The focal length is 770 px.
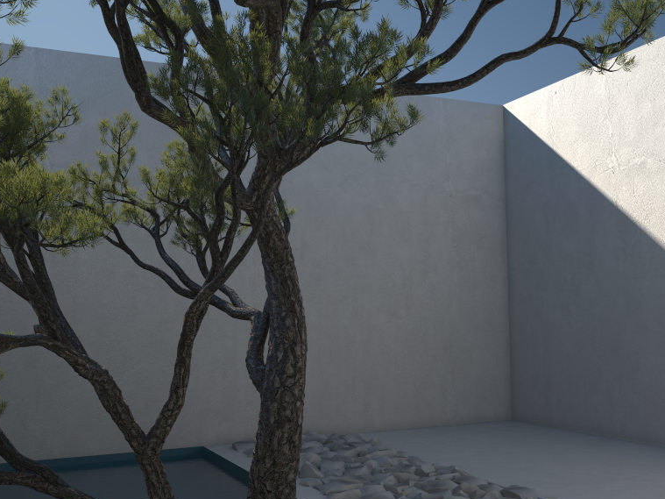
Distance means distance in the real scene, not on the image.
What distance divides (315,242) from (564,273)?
77.6 inches

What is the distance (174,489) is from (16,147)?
88.7 inches

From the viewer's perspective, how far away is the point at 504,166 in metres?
6.81

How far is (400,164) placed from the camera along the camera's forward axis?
6390 millimetres

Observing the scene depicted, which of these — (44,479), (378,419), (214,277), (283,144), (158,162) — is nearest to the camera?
(214,277)

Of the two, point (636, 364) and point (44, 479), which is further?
point (636, 364)

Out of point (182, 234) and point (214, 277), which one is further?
point (182, 234)

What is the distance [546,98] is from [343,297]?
2.32 m

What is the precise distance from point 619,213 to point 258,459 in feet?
12.6

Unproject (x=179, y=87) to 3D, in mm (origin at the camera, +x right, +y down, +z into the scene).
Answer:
(-426, -450, 2182)

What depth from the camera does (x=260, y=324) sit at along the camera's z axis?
9.39 feet

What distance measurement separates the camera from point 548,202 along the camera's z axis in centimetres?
625

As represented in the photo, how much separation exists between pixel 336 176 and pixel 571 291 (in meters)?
2.04

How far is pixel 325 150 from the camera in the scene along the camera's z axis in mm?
6127

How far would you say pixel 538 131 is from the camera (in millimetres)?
6397

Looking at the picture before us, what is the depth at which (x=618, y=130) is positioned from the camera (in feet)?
18.3

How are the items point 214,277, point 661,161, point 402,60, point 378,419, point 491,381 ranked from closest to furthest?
point 402,60 → point 214,277 → point 661,161 → point 378,419 → point 491,381

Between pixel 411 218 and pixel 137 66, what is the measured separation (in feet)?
14.0

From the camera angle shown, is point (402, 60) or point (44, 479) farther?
point (44, 479)

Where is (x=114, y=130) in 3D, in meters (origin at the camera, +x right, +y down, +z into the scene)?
(-0.90, -0.49, 3.22)

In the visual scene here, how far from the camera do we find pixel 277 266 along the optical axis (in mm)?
2822

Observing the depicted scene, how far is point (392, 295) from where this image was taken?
246 inches

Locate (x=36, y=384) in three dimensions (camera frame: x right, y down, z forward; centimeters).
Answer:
(-195, 89, 513)
